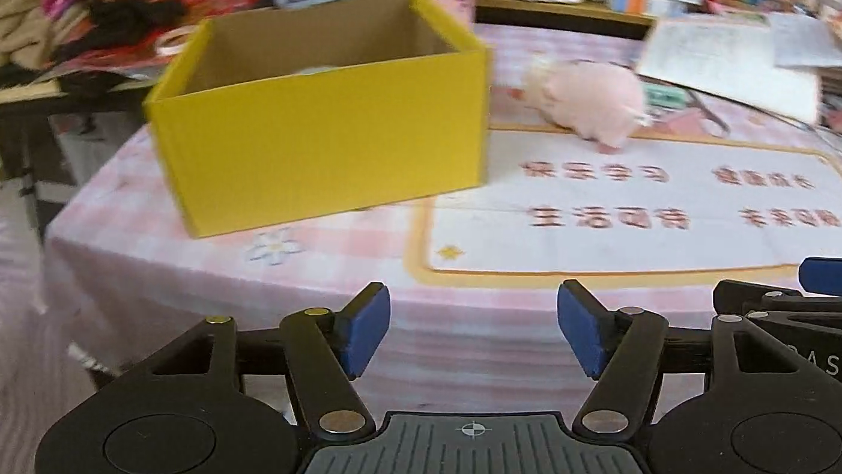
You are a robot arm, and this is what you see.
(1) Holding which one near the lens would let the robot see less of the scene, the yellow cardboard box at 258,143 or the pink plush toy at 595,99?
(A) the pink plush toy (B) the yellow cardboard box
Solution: (B)
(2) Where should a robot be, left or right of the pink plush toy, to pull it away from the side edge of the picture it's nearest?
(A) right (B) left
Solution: (B)
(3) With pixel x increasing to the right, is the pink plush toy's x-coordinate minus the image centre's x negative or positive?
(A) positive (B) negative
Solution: (A)
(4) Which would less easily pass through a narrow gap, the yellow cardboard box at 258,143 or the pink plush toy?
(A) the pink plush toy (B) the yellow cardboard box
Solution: (B)
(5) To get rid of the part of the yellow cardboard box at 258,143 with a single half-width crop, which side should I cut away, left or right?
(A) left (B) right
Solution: (A)
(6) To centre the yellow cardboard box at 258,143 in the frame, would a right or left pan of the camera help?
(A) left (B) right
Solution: (A)
